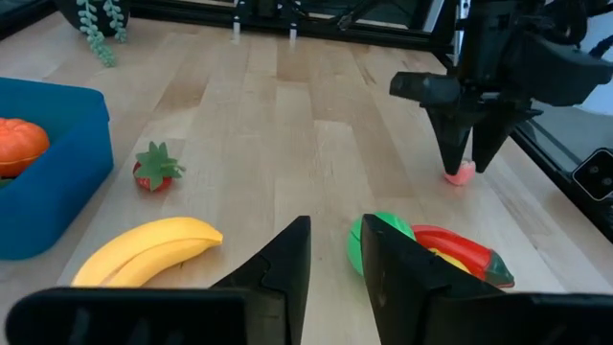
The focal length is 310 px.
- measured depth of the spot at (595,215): 32.0 cm
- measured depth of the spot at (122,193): 25.9 cm
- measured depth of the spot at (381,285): 8.4 cm
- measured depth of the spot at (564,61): 22.2 cm
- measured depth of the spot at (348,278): 22.0 cm
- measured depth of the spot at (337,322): 19.3 cm
